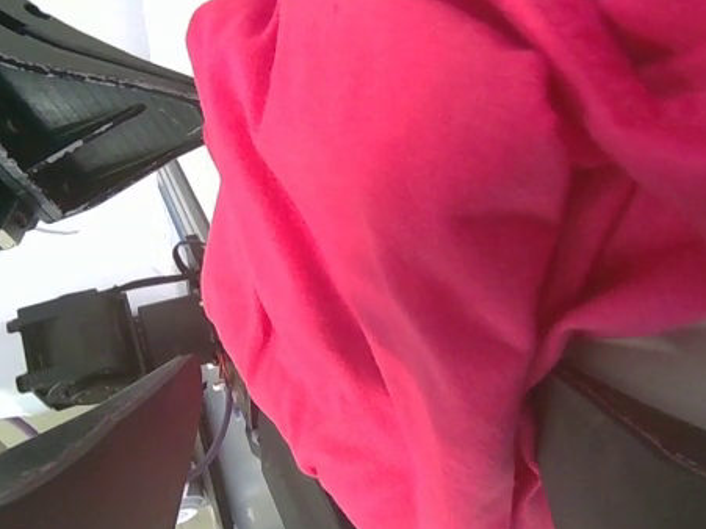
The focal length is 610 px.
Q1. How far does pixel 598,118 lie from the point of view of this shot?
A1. 0.084 m

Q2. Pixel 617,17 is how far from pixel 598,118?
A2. 0.017 m

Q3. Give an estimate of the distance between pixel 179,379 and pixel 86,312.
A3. 0.376 m

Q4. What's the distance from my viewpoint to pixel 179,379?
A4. 0.131 m

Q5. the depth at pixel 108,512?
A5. 0.099 m

